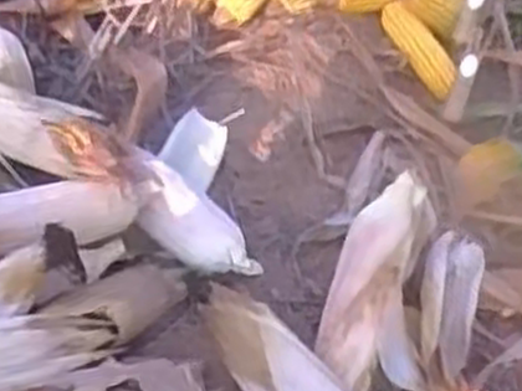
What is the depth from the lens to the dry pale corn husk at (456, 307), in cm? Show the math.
Edges: (456, 231), (429, 372)
Physical span across the line of sight ≈ 15.3 cm
Span in pixels = √((456 - 429)² + (372 - 231)²) = 144 px
Focal length ≈ 970 px
Depth = focal length · physical span / span in pixels = 970 · 15.3 / 144 = 103.1 cm
